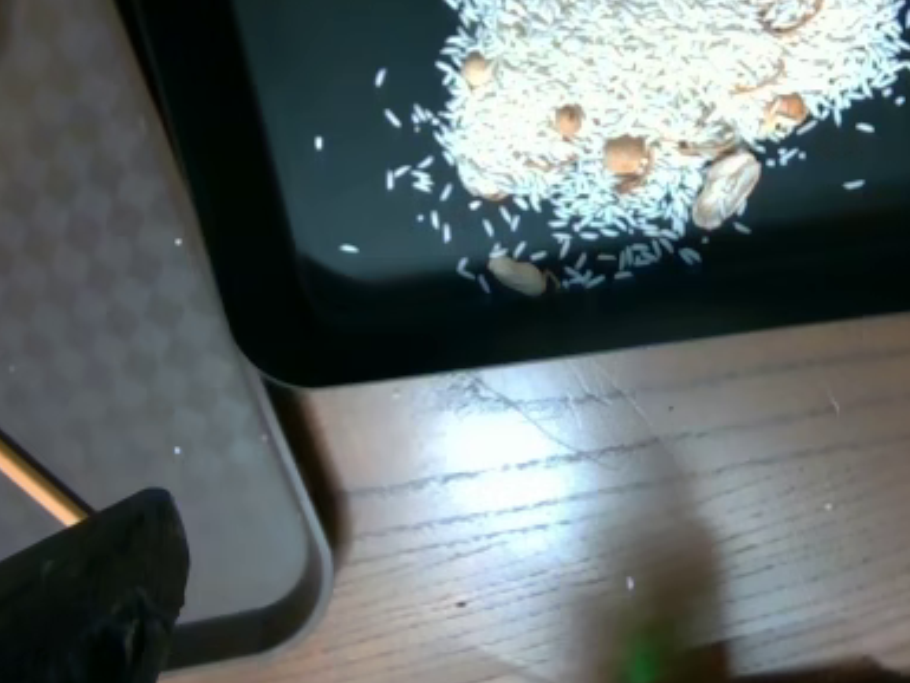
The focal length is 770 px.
> How far apart sideways are the gripper tips and the black tray seen at (x=280, y=1), and in what direction (inches)? Reply in plain English.
The off-center distance of the black tray seen at (x=280, y=1) from the gripper centerline is 3.5 inches to the left.
> What is the remaining forward travel for the fingers to reach the black tray seen at (x=280, y=1) (inches)? Reply in plain English.
Measured along the approach axis, the fingertips are short of the black tray seen at (x=280, y=1) by 7.4 inches.
> Up or down, and how much, to bring the fingers in line with the black tray seen at (x=280, y=1) in the wrist camera picture (inches)? Reply in plain English.
Looking through the wrist camera, the vertical separation between the gripper's forward line and the black tray seen at (x=280, y=1) is 2.0 inches up.
